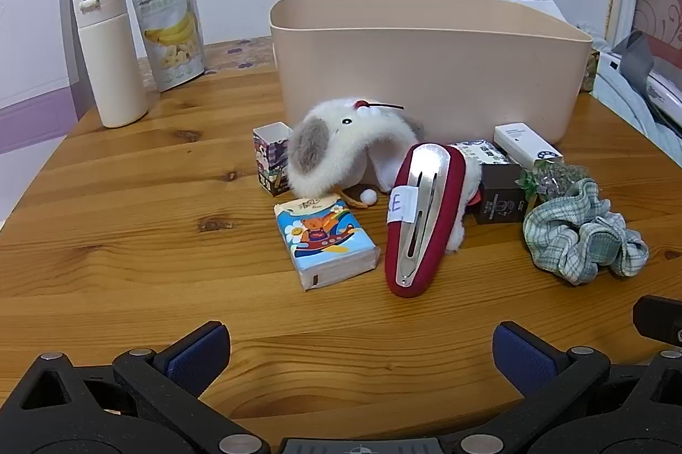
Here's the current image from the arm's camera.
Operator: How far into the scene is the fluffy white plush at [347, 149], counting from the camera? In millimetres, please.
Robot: 259 millimetres or so.
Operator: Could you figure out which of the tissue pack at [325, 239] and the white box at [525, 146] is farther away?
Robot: I think the white box.
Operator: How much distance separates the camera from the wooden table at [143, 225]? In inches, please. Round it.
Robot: Depth: 11 inches.
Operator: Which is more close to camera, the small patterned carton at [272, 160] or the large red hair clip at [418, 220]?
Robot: The large red hair clip, it seems.
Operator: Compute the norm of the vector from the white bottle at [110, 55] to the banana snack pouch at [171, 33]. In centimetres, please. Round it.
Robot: Roughly 13 centimetres in a straight line.
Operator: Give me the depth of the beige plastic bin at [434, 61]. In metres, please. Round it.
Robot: I'd say 0.29 metres.
